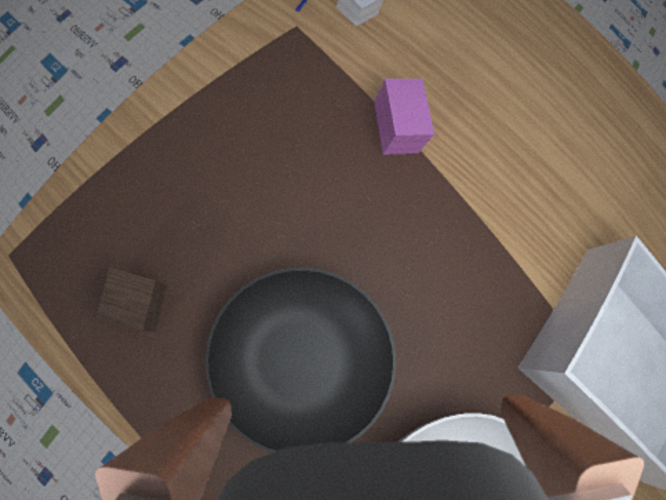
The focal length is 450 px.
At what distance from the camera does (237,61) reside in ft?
1.579

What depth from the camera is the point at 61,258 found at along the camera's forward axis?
416 millimetres

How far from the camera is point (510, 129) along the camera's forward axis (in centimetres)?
51.6

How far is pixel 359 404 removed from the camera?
1.375ft

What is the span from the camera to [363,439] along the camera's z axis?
429mm

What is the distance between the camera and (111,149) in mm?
444

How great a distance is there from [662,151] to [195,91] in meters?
0.665

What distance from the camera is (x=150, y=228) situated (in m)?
0.436

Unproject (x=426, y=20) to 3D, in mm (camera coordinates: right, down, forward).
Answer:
(121, -298, 528)

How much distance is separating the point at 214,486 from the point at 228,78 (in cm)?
43.5

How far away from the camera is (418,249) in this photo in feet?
1.543

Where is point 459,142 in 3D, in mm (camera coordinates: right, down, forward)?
(147, -124, 501)

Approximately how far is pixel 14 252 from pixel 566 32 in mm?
785
